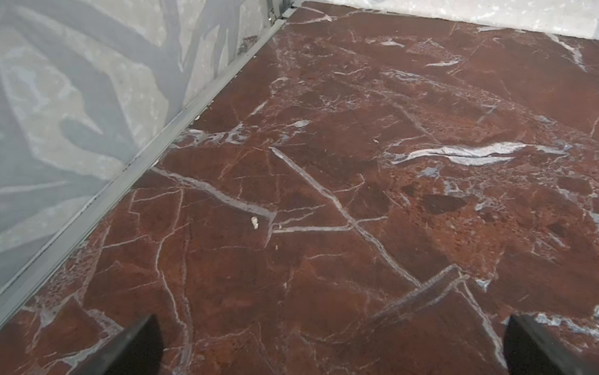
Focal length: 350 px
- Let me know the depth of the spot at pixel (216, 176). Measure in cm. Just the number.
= 26.5
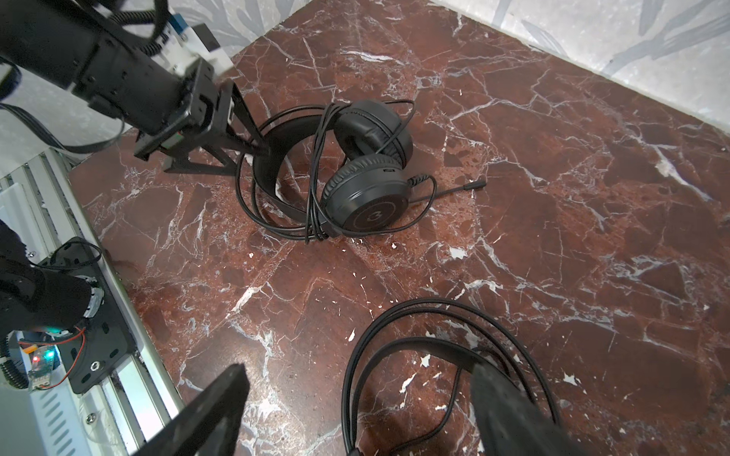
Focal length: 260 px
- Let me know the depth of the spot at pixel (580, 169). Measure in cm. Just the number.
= 34.5
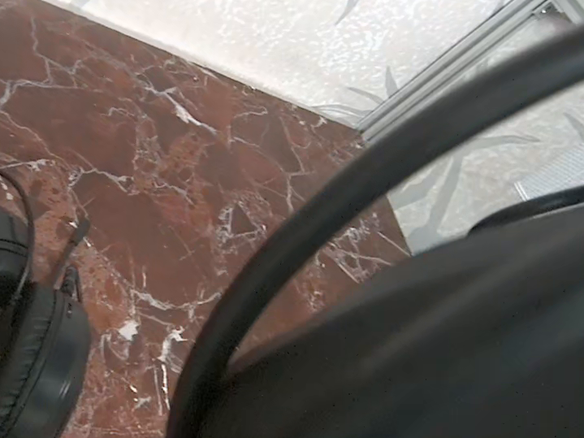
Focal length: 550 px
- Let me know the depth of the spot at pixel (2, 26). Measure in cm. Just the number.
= 51.5
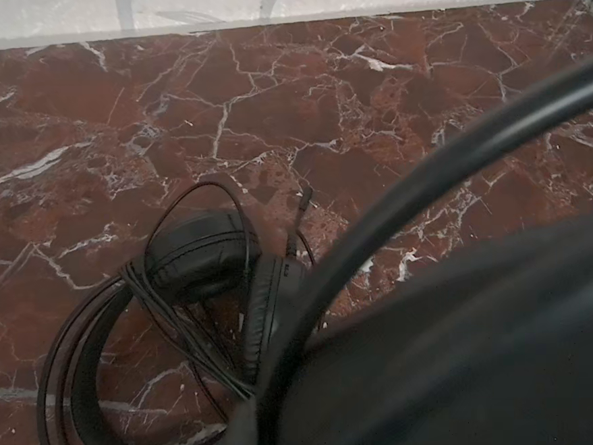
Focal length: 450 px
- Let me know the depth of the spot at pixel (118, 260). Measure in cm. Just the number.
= 44.7
